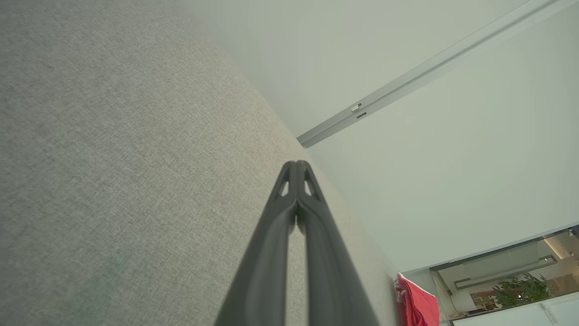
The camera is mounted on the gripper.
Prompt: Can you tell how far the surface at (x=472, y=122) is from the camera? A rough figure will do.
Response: Roughly 74 cm.

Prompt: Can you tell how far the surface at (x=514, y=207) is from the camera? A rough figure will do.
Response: Roughly 91 cm.

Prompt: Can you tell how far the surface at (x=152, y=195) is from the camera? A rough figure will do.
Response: Roughly 17 cm.

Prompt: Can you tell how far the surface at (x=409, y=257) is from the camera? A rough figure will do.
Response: Roughly 117 cm.

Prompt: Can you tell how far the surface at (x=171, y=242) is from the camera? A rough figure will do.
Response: Roughly 17 cm.

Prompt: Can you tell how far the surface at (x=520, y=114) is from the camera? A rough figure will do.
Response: Roughly 70 cm.

